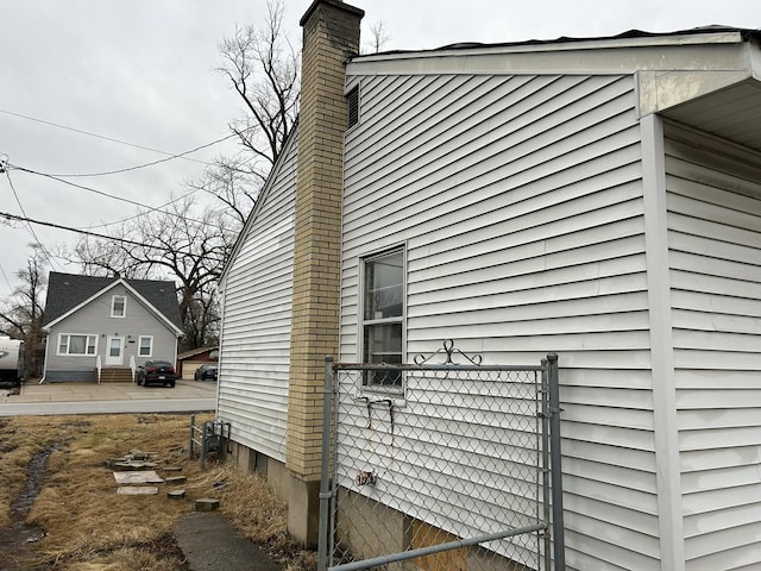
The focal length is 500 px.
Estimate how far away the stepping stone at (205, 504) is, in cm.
715.2
